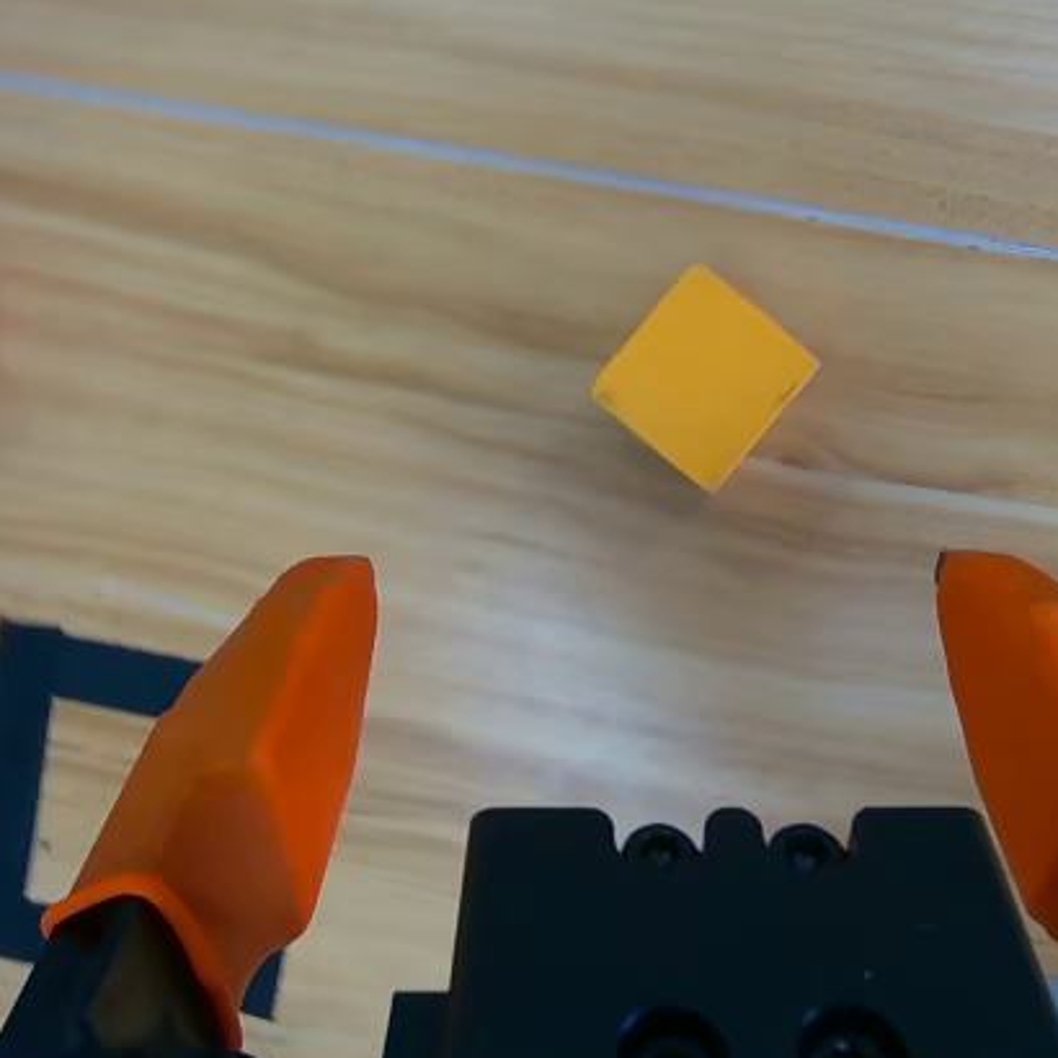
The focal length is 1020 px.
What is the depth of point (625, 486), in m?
0.28
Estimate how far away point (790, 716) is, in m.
0.28
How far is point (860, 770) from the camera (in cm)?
27.7
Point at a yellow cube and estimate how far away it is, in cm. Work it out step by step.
Position in the image: (700, 378)
Edge pixels: (649, 443), (759, 310)
Span in pixels = √((759 − 649)² + (443 − 310)²) = 173 px
Real span ≈ 4.0 cm
Distance = focal length × real span / span in pixels = 1020 × 4.0 / 173 = 23.6 cm
